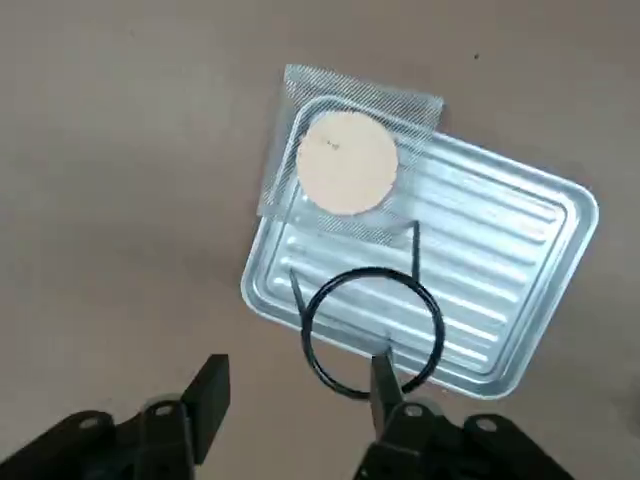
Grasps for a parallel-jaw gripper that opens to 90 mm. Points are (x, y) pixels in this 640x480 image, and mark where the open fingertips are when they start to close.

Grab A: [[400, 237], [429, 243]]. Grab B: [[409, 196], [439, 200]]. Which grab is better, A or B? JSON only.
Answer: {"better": "A", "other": "misses"}

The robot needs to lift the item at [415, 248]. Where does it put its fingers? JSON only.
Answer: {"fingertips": [[395, 241], [432, 248]]}

